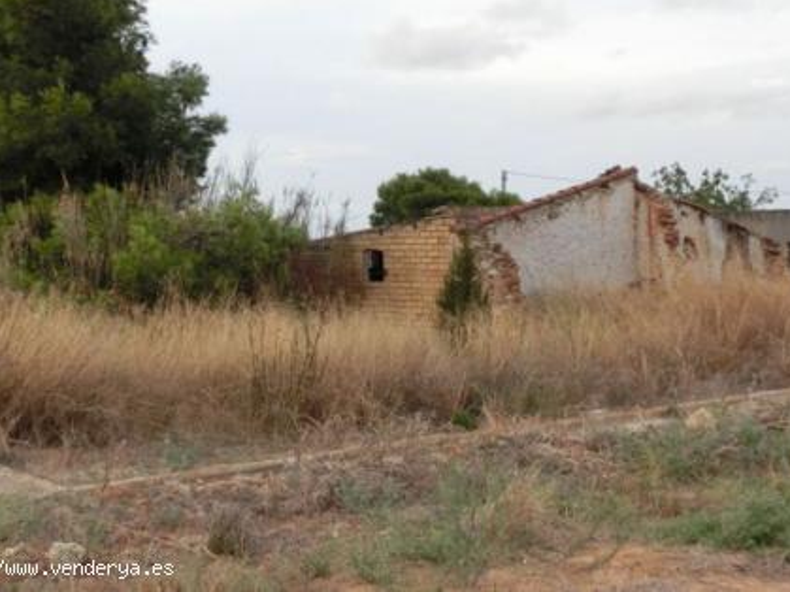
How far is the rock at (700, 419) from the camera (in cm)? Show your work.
Edge pixels: (684, 422), (717, 420)
Actual size ≈ 25.3 cm
Size in pixels = √((717 - 684)² + (422 - 420)²) = 33 px
Focal length ≈ 1200 px
Distance from the camera = focal length × actual size / size in pixels = 1200 × 25.3 / 33 = 920.0 cm
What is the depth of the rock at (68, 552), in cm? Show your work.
Edge pixels: (45, 552), (86, 552)
Actual size ≈ 18.4 cm
Size in pixels = 86 - 45 = 41 px
Distance from the camera = focal length × actual size / size in pixels = 1200 × 18.4 / 41 = 538.5 cm
